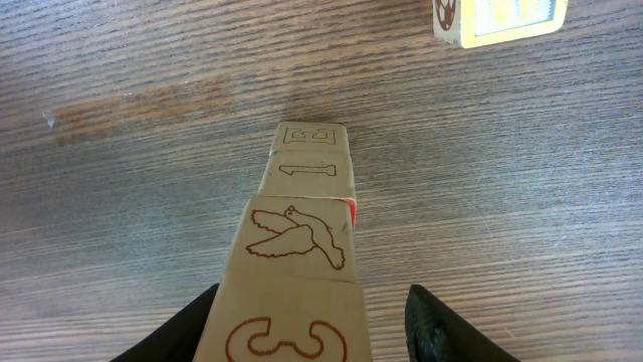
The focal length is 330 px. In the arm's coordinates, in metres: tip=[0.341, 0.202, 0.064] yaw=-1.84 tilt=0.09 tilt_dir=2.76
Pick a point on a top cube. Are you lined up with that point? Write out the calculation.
Top cube: at (292, 337)
Spot straight below the gripper: (320, 174)
Gap right in the picture ≈ -0.003 m
Gap up in the picture ≈ 0.024 m, ignoring height (the point only appears below the landing spot because of the viewpoint)
Picture right, in the arm's axes = (cos(yaw), sin(yaw)) = (cos(-1.84), sin(-1.84)) = (-0.266, -0.964)
Picture up, in the arm's axes = (-sin(yaw), cos(yaw)) = (0.964, -0.266)
Move = gap right × picture right + gap up × picture up = -0.003 × (-0.266, -0.964) + 0.024 × (0.964, -0.266) = (0.024, -0.003) m
Target = tip + move = (0.341, 0.202) + (0.024, -0.003) = (0.365, 0.199) m
Distance to move = √(0.024² + (-0.003)²) = 0.024 m
Lined up (within 0.02 m)? 0.024 ≥ 0.02, so no
